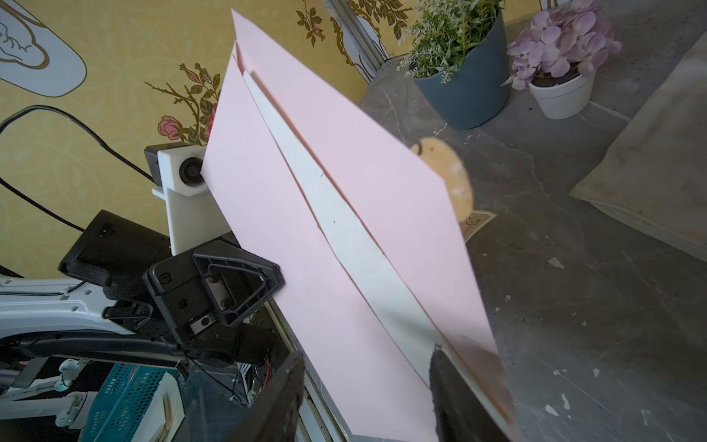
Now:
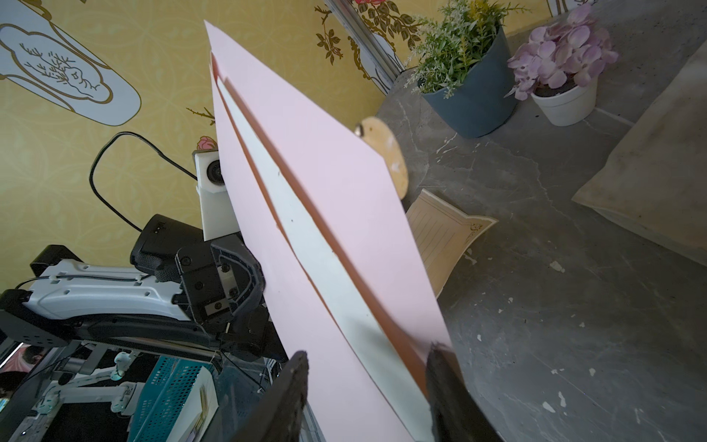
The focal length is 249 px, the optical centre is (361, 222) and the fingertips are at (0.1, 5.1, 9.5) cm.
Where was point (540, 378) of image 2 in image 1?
[542, 380]
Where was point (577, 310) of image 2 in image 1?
[578, 308]
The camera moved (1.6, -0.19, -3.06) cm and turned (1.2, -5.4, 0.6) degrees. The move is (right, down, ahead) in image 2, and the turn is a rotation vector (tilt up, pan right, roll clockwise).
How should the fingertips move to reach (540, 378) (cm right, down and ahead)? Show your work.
Match in image 1: (542, 380)
Lens distortion: small
With the camera's turn undone = (542, 380) rotated by (-1.2, 5.4, -0.6) degrees = (586, 398)
Disparity in x = 586 - 540 = 46 px
Pixels from centre = 586 - 361 = 225 px
Depth = (focal length * move right - pixels from centre * move ahead) / disparity = (249 * 1.6 - 225 * (-3.06)) / 46 = (398.4 - (-688.5)) / 46 = 1086.9 / 46 = 23.6 cm
Right of the camera: about 17.0 cm
Down from the camera: about 13.8 cm
Offset = (right, down, depth) - fingertips = (17.0, 13.8, 23.6) - (0.1, 5.1, 9.5) = (16.9, 8.7, 14.1) cm
Between the fingers? no
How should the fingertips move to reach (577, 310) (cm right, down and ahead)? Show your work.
Match in image 1: (578, 308)
Lens distortion: small
With the camera's turn undone = (578, 308) rotated by (-1.2, 5.4, -0.6) degrees = (626, 320)
Disparity in x = 626 - 577 = 49 px
Pixels from centre = 626 - 361 = 265 px
Depth = (focal length * move right - pixels from centre * move ahead) / disparity = (249 * 1.6 - 265 * (-3.06)) / 49 = (398.4 - (-810.9)) / 49 = 1209.3 / 49 = 24.7 cm
Right of the camera: about 21.5 cm
Down from the camera: about 8.2 cm
Offset = (right, down, depth) - fingertips = (21.5, 8.2, 24.7) - (0.1, 5.1, 9.5) = (21.4, 3.1, 15.2) cm
Between the fingers? no
